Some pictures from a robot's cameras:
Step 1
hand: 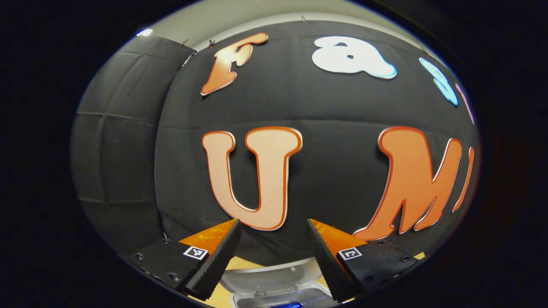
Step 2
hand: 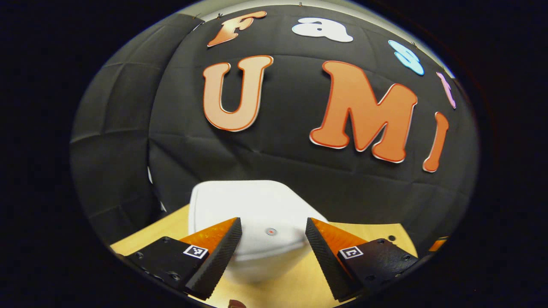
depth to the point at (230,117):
48.8 cm
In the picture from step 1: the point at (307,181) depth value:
30.7 cm
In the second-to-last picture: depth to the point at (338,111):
27.1 cm
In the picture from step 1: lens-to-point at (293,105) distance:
30.4 cm
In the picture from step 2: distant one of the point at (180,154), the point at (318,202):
the point at (180,154)
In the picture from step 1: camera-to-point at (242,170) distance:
37.1 cm
